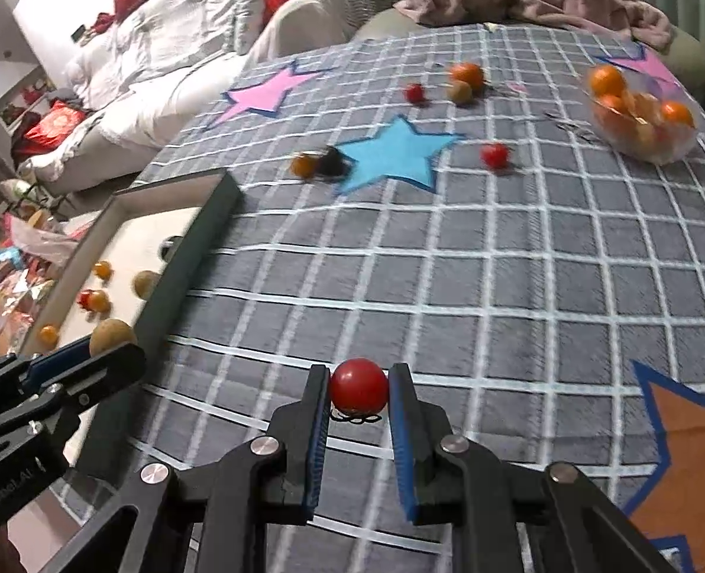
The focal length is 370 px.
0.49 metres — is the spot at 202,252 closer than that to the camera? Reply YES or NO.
YES
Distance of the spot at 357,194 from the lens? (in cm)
28.5 centimetres.
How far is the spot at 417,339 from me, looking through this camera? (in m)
Close to 0.200 metres.
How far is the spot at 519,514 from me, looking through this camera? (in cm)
6.0 centimetres, roughly.
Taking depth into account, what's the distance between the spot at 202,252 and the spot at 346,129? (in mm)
Roughly 195 millimetres in a straight line.
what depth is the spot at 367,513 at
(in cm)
15.2 centimetres, roughly.
